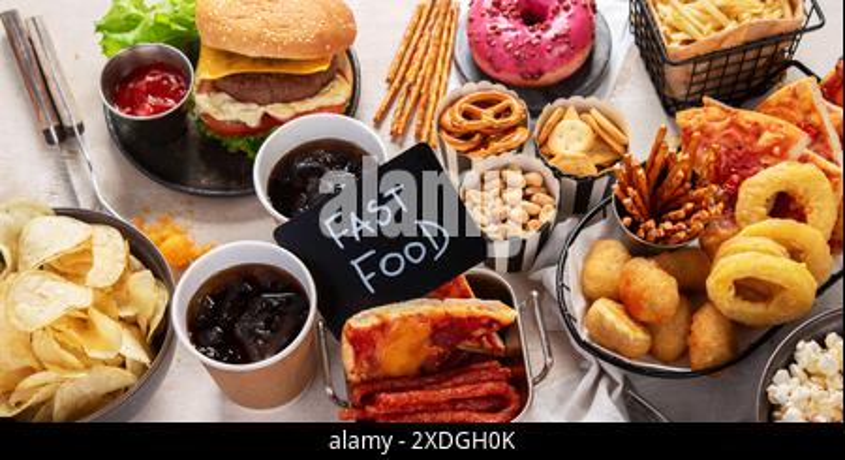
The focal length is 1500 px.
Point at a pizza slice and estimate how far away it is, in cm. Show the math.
Pixel: (415, 335)
Edges: (342, 355), (513, 310)
Size in pixels = sqrt((513 - 342)^2 + (355 - 310)^2) = 177 px
Real size: about 11.0 cm
Depth = focal length * real size / size in pixels = 1500 * 11.0 / 177 = 93.2 cm
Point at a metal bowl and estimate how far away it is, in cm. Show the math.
Pixel: (162, 337)
Edges: (128, 224), (141, 408)
Size in pixels = sqrt((141 - 128)^2 + (408 - 224)^2) = 184 px
Real size: about 11.8 cm
Depth = focal length * real size / size in pixels = 1500 * 11.8 / 184 = 96.2 cm
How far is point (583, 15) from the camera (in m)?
1.137
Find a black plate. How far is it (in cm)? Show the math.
Pixel: (198, 154)
Edges: (138, 168), (353, 115)
Size in pixels = sqrt((353 - 138)^2 + (168 - 115)^2) = 221 px
Real size: about 16.7 cm
Depth = focal length * real size / size in pixels = 1500 * 16.7 / 221 = 113.3 cm
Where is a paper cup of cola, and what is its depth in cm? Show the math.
Pixel: (250, 322)
Edges: (220, 246), (282, 402)
Size in pixels = sqrt((282 - 220)^2 + (402 - 246)^2) = 168 px
Real size: about 10.6 cm
Depth = focal length * real size / size in pixels = 1500 * 10.6 / 168 = 94.6 cm
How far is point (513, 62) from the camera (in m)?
1.132
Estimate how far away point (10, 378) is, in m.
0.947
